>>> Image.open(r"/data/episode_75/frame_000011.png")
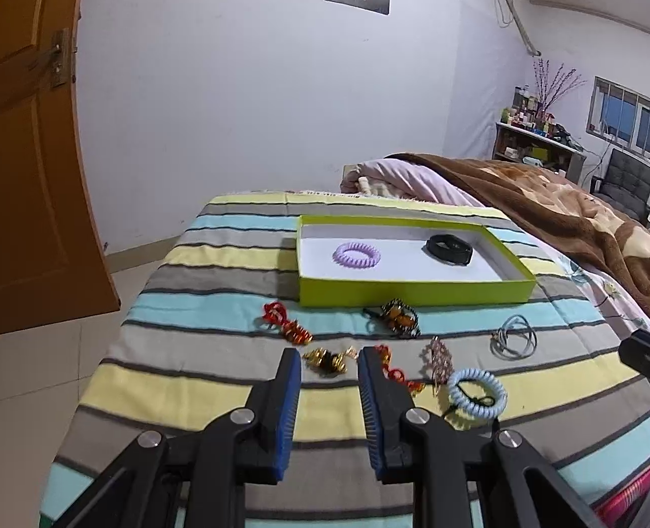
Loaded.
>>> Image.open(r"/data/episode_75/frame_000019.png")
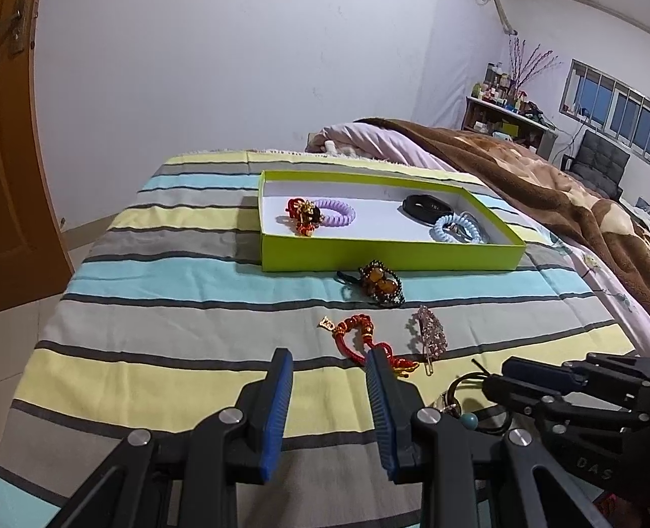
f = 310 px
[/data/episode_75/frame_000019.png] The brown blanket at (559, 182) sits 0.921 metres from the camera.
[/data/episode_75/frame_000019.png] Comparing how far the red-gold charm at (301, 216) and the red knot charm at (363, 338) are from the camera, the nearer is the red knot charm.
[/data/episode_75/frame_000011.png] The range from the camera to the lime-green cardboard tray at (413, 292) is 0.293 metres.
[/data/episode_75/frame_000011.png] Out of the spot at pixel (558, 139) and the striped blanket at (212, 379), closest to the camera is the striped blanket at (212, 379).
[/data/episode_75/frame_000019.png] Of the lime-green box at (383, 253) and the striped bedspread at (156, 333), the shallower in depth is the striped bedspread.
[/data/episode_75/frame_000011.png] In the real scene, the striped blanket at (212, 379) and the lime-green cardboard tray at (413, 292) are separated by 0.200 metres, point to point.
